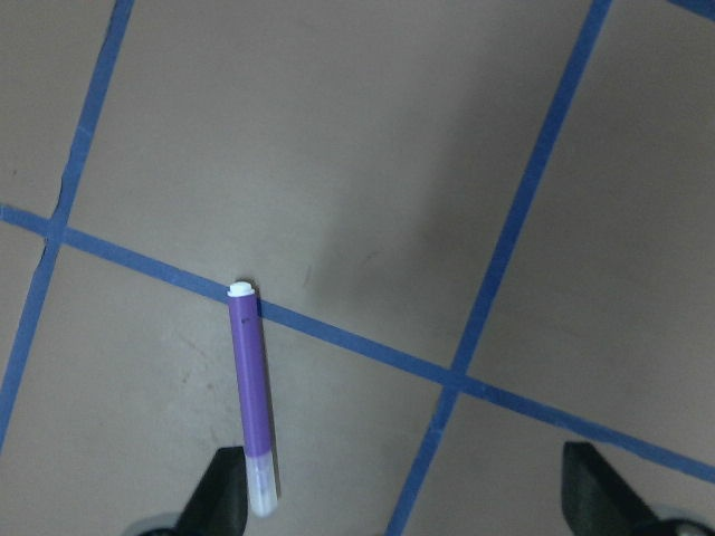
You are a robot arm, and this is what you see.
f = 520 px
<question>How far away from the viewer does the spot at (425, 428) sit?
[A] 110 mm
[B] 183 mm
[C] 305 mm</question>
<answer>C</answer>
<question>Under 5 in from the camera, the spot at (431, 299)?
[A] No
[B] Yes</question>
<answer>A</answer>
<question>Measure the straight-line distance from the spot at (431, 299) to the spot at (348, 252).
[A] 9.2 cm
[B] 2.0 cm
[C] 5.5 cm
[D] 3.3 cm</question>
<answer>C</answer>
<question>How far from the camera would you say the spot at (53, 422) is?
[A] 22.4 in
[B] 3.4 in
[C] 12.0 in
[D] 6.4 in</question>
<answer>C</answer>
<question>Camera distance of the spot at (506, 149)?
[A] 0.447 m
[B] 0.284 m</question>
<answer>B</answer>
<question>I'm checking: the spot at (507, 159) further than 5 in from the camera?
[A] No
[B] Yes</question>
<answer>B</answer>
